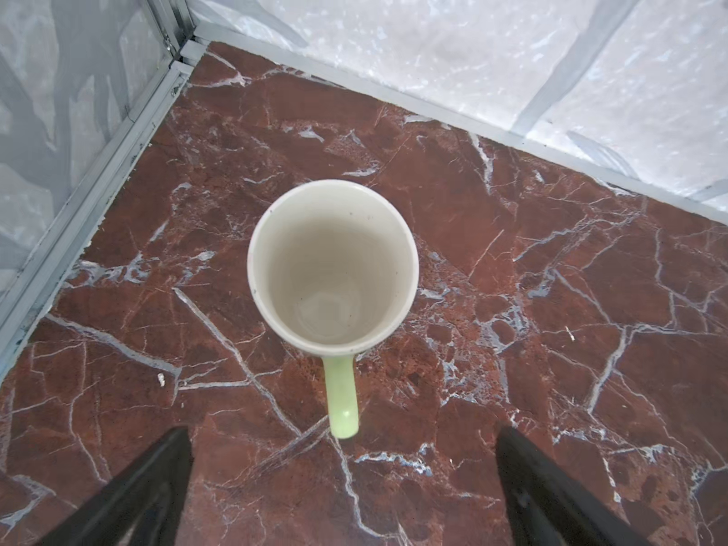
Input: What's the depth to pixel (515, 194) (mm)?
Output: 301 millimetres or so.
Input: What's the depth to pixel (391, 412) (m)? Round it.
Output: 0.23 metres.
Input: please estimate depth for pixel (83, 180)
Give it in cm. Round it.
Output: Looks like 29 centimetres.
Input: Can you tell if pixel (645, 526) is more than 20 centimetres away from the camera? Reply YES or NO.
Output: YES.
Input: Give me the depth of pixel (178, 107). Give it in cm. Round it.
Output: Its depth is about 27 centimetres.
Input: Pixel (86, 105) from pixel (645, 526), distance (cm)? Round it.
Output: approx 57 centimetres
